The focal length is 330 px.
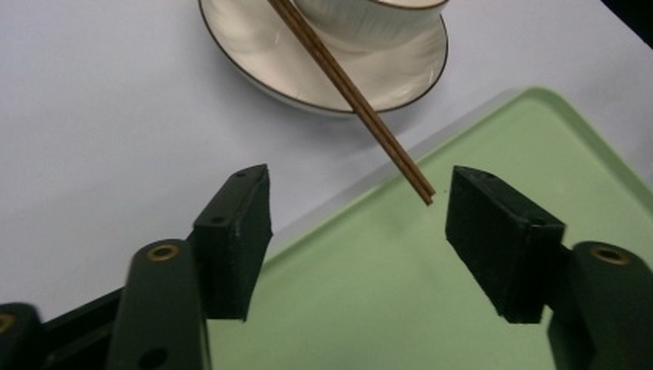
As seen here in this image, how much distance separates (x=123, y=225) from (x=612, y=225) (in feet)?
1.130

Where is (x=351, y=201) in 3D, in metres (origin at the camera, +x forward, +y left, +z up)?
(0.199, -0.016, -0.010)

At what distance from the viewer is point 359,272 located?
0.634 feet

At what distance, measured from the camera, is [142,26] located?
0.743 ft

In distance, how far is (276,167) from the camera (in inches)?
8.29

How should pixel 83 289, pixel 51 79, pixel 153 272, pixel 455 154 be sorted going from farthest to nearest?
pixel 455 154, pixel 51 79, pixel 83 289, pixel 153 272

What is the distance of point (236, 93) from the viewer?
224 millimetres

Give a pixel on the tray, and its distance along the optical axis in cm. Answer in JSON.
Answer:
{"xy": [401, 293], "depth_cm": 19.5}

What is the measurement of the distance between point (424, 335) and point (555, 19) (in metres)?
0.370

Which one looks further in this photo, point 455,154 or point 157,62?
point 455,154

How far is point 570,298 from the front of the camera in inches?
2.65

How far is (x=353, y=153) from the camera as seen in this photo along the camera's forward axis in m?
0.229

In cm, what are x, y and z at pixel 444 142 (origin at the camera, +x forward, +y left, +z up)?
(23.5, -8.4, 2.9)

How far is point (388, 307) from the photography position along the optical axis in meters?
0.190

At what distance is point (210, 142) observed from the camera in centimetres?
20.6

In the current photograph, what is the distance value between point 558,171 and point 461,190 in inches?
8.90

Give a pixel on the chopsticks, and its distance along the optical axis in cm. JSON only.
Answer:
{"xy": [351, 93], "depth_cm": 20.0}

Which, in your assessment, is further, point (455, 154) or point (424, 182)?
point (455, 154)
